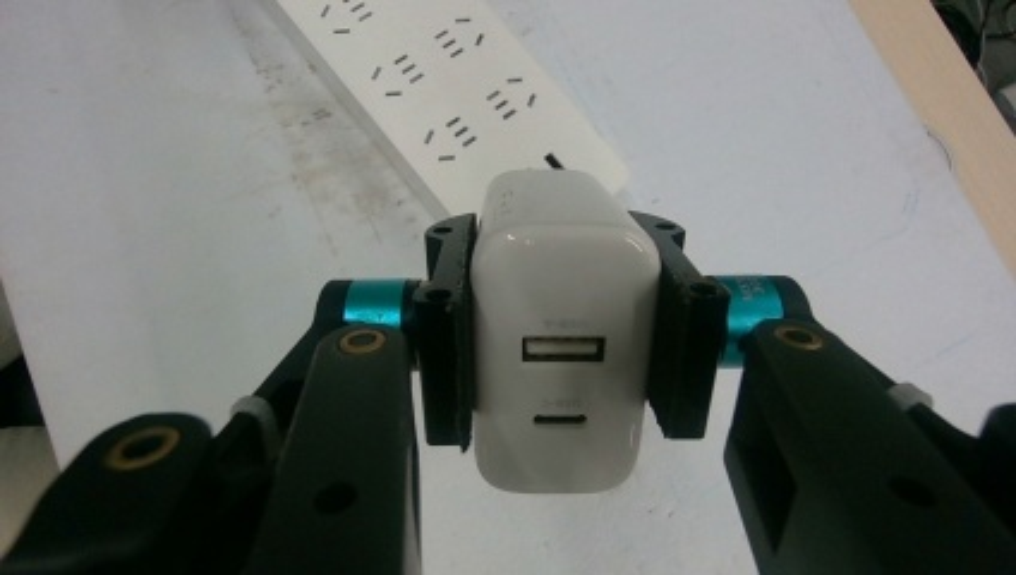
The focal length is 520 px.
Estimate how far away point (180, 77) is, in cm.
27.1
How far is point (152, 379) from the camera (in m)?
0.239
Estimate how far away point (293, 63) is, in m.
0.281
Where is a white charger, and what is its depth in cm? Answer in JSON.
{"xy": [566, 257], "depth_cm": 8.2}
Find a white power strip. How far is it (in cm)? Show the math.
Location: (425, 65)
Edge pixels: (383, 145), (514, 36)
Size in pixels = √((514 − 383)² + (145 − 36)²) = 170 px
Physical size ≈ 8.9 cm
Distance from the camera = focal length × physical size ÷ size in pixels = 520 × 8.9 ÷ 170 = 27.2 cm
